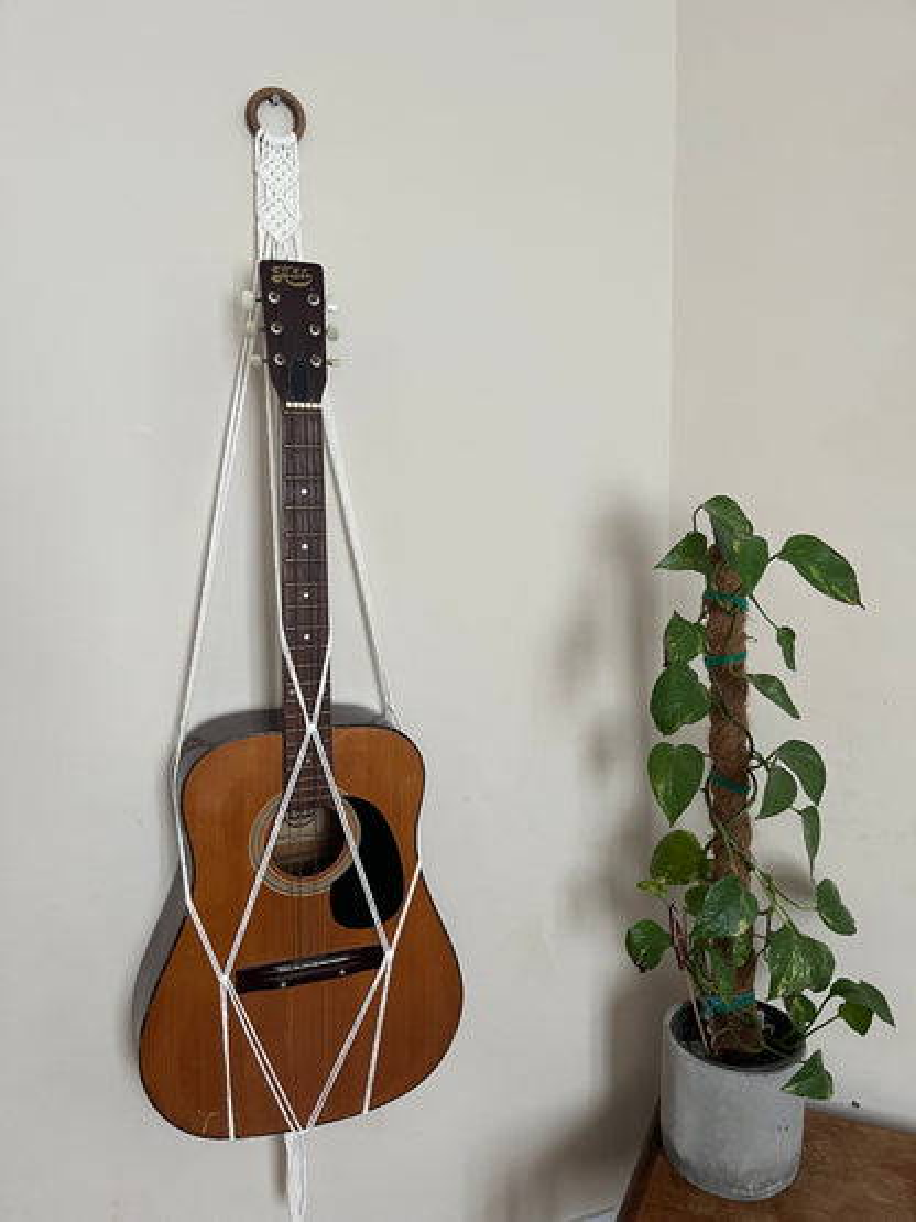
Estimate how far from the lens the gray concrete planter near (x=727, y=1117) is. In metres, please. Seen from the camera, the gray concrete planter near (x=727, y=1117) lies at a depth of 1.402 m.
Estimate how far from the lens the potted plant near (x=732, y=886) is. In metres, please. Seen from the camera, the potted plant near (x=732, y=886) lies at a depth of 1.359 m.
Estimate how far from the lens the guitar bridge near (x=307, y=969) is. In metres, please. Seen from the camera, the guitar bridge near (x=307, y=969) lies at a depth of 1.372 m.
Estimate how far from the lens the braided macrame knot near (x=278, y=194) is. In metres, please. Seen from the camera, the braided macrame knot near (x=278, y=194) lies at a depth of 1.380 m.
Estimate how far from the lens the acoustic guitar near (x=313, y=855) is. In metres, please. Seen from the camera, the acoustic guitar near (x=313, y=855) lies at a depth of 1.400 m.
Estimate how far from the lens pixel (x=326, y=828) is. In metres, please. Seen from the camera, pixel (x=326, y=828) lies at a depth of 1.401 m.
